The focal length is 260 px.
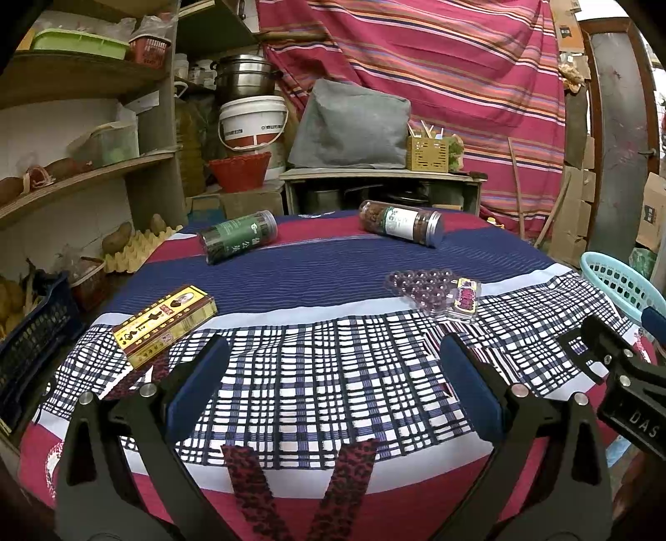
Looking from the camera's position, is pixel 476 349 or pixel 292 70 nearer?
pixel 476 349

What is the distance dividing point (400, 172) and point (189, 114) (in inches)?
32.82

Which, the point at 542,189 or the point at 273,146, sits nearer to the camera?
the point at 273,146

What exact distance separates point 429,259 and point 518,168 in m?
1.392

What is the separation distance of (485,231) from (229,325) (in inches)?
17.78

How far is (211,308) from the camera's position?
10.13 inches

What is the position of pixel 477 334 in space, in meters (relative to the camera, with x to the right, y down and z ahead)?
(0.136, 0.065, 0.209)

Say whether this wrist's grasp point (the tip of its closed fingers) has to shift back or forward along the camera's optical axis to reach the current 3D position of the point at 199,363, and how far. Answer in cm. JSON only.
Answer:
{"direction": "back", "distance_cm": 5.3}

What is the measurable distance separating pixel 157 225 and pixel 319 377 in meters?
0.785

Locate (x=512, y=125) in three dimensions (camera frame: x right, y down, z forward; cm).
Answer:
(104.9, -82.3, 106.8)

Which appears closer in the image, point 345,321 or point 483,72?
point 345,321

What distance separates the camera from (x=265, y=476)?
11.2 centimetres

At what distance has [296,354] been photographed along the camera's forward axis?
0.680 feet

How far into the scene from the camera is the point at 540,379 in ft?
0.478

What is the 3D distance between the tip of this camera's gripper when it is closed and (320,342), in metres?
0.095

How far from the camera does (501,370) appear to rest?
16.6 cm

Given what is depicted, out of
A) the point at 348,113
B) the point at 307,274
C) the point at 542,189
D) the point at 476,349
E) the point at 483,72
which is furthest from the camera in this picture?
the point at 542,189

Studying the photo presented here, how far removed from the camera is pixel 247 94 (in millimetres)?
847

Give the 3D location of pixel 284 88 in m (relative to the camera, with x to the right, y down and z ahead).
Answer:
(-0.239, -0.868, 1.035)

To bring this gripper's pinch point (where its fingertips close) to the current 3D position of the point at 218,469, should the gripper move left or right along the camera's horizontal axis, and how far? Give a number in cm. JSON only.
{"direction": "left", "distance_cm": 7.1}

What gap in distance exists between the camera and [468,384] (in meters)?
0.077

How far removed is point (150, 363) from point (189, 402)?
0.187m

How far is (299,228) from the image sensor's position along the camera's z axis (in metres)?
0.479

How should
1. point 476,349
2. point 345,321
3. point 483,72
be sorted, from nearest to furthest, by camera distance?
point 476,349
point 345,321
point 483,72

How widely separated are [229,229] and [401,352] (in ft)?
1.008

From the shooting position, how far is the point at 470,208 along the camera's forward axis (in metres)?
0.901

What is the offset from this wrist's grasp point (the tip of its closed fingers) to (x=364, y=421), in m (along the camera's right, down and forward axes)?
(0.021, 0.069, 0.017)
